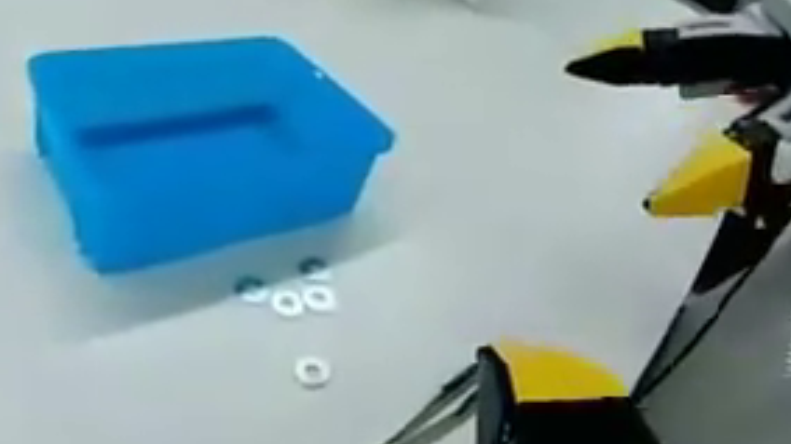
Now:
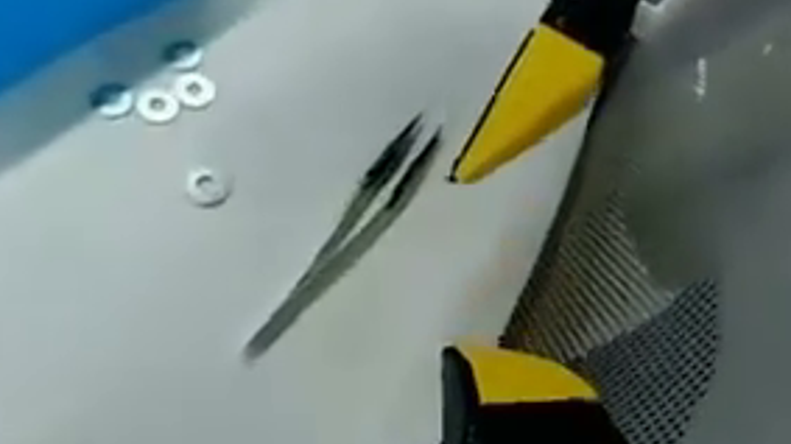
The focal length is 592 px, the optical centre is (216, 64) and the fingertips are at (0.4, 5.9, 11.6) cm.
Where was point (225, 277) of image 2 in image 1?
out of view
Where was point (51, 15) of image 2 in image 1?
[223, 213]
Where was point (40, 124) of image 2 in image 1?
[190, 294]
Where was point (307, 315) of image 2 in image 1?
out of view
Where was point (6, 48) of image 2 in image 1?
[181, 230]
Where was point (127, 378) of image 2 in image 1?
out of view
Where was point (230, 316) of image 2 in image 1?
out of view
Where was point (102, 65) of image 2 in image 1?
[249, 262]
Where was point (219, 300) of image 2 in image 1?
out of view
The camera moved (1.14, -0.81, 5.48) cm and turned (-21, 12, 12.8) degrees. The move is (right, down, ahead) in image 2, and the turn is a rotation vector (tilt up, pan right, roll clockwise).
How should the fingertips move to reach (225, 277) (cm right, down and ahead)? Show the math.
Same point in image 1: out of view, so can't triangulate
Estimated depth ≈ 18.0 cm
Right of the camera ≈ 0.3 cm
Down from the camera ≈ 6.8 cm
From the fingertips = (right, down, depth) - fingertips = (0.3, 6.8, 18.0) - (0.4, 5.9, 11.6) = (-0.1, 0.9, 6.4) cm
Between the fingers? no
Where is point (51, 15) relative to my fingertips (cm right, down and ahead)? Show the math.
Same point in image 1: (223, 213)
Lens distortion: too large to triangulate
Estimated depth ≈ 21.3 cm
Right of the camera ≈ -6.1 cm
Down from the camera ≈ -1.8 cm
From the fingertips = (right, down, depth) - fingertips = (-6.1, -1.8, 21.3) - (0.4, 5.9, 11.6) = (-6.5, -7.7, 9.7) cm
Between the fingers? no
